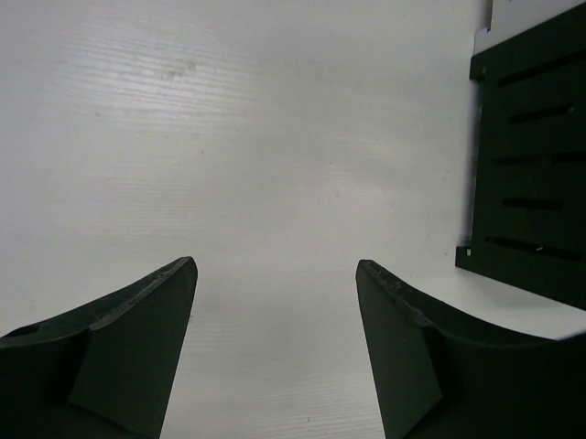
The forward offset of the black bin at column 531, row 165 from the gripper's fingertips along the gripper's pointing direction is 4.3 inches.
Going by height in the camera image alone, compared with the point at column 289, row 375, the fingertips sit higher.
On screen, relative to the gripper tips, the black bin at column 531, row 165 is higher.
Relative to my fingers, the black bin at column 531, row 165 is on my right.
